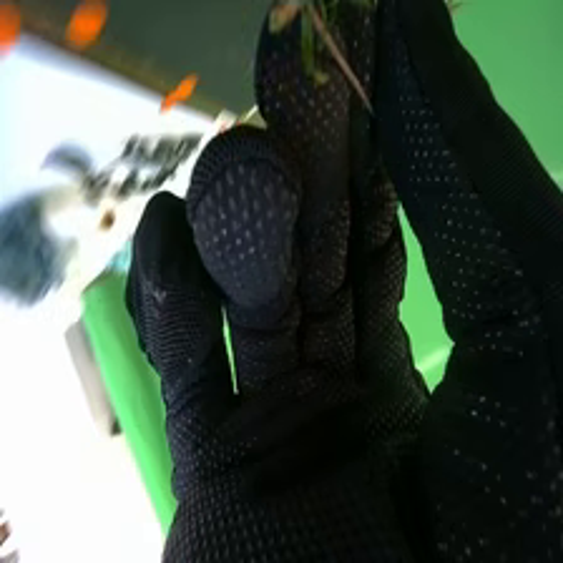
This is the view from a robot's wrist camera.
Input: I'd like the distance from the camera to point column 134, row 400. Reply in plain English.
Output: The z-distance from the camera to point column 134, row 400 is 107 centimeters.
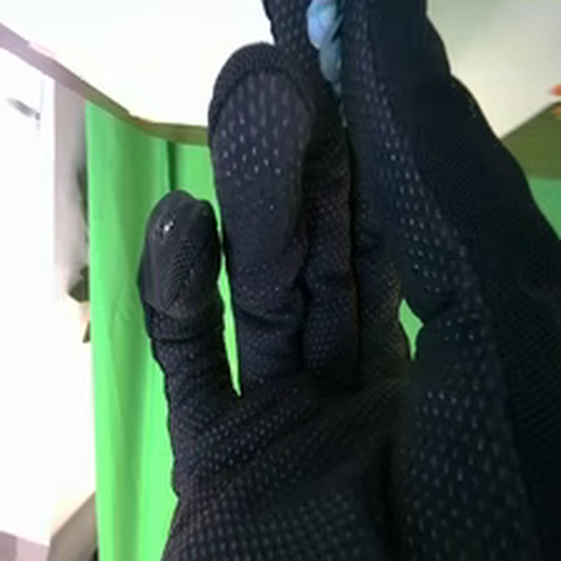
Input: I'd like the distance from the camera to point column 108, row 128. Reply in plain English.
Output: The z-distance from the camera to point column 108, row 128 is 77 centimeters.
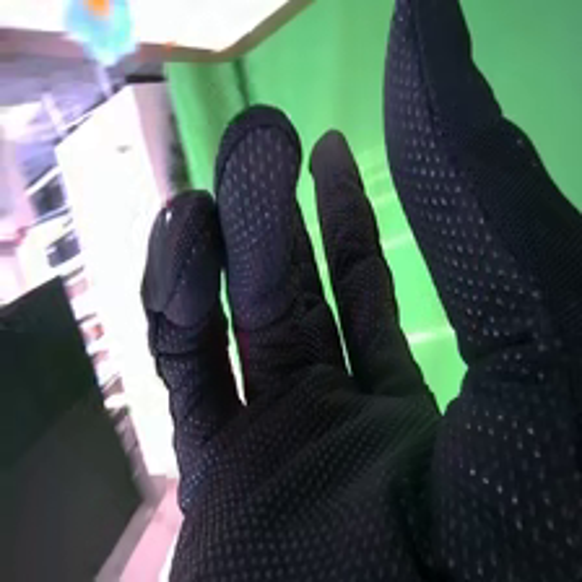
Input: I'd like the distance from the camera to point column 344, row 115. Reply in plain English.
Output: The z-distance from the camera to point column 344, row 115 is 86 centimeters.
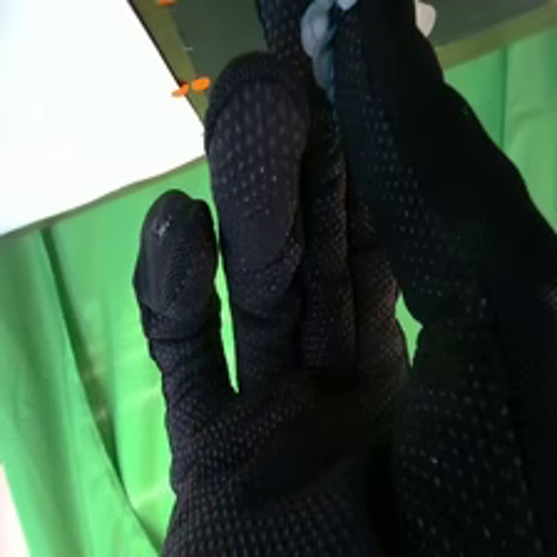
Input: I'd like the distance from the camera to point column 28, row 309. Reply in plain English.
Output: The z-distance from the camera to point column 28, row 309 is 84 centimeters.
